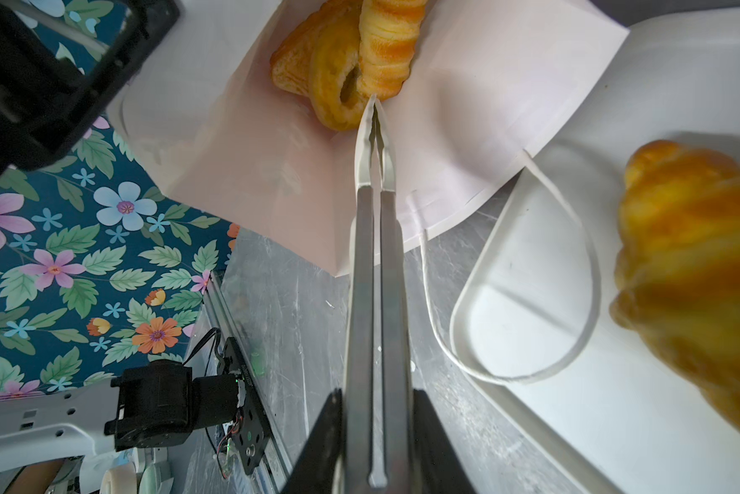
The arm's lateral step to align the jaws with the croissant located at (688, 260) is 116 millimeters right.
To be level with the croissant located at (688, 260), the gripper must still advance 27 millimeters.
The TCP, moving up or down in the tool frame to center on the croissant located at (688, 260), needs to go 36 millimeters up.
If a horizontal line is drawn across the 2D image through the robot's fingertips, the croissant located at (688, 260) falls above it.
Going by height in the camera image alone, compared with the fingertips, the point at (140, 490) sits lower.
